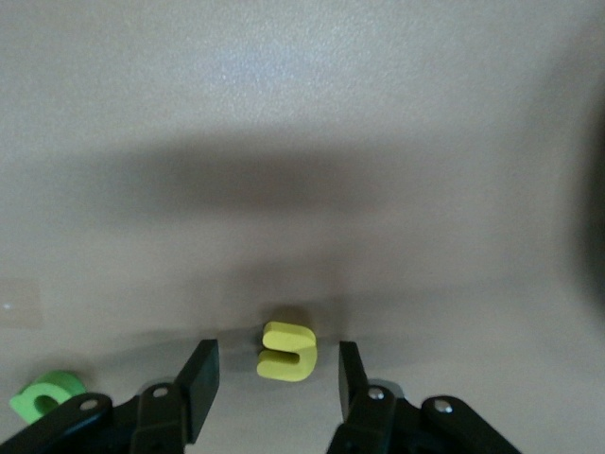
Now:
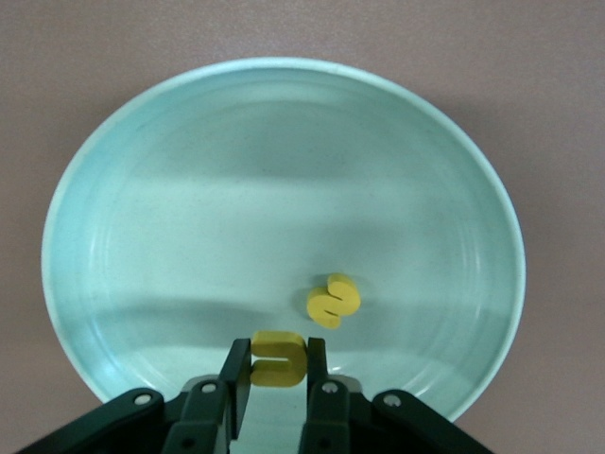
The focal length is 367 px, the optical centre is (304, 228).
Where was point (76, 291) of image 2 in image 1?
out of view
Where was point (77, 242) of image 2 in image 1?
out of view
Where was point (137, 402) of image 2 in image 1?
on the gripper
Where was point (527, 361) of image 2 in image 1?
out of view
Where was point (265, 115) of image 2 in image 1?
out of view
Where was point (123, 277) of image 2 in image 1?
out of view
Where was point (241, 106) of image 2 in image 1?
out of view
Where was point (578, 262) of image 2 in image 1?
out of view
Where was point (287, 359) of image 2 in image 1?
moved
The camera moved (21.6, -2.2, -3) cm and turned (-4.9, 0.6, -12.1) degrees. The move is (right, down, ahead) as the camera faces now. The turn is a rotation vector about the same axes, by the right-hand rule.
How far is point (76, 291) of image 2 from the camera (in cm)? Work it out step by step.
In image 1: out of view, so can't triangulate
Estimated depth: about 15.9 cm
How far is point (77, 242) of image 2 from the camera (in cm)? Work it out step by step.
In image 1: out of view, so can't triangulate
Estimated depth: about 15.2 cm
